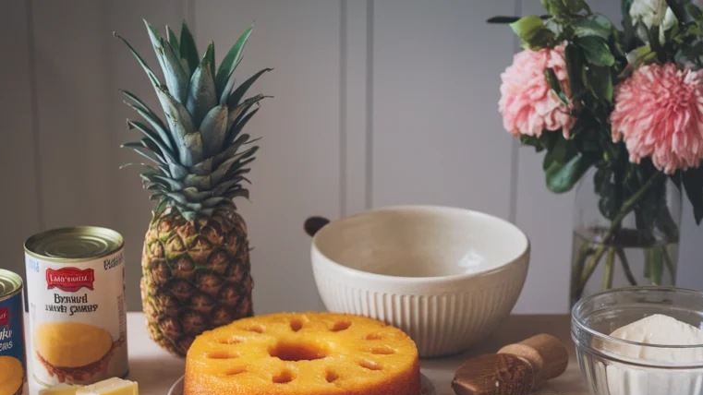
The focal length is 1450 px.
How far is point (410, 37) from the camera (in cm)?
191.4
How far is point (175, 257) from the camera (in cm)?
138.7
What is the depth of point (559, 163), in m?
1.485
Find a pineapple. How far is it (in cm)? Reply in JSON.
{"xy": [193, 188], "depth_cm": 138.1}
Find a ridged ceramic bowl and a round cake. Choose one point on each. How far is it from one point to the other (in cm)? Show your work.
Ridged ceramic bowl: pixel (424, 271), depth: about 154.8 cm
Round cake: pixel (301, 377), depth: about 123.8 cm
Gap in the image plane: about 15.7 cm
Depth gap = 154.8 - 123.8 = 31.0 cm
Total distance = sqrt(gap in the image plane^2 + depth gap^2) = sqrt(15.7^2 + 31.0^2) = 34.7 cm
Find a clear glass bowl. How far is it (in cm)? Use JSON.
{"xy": [662, 366], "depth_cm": 121.8}
